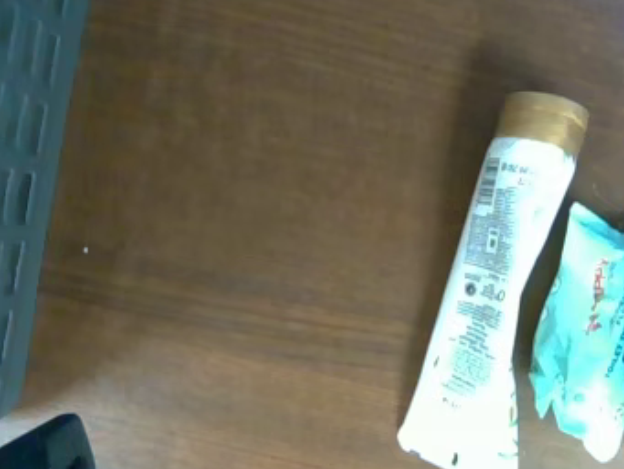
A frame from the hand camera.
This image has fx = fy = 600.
pixel (275, 149) depth value ... 366 mm
further back: pixel (414, 237) or pixel (542, 226) ... Pixel (414, 237)
depth reading for pixel (606, 114) ... 342 mm
pixel (57, 41) range from camera ... 340 mm
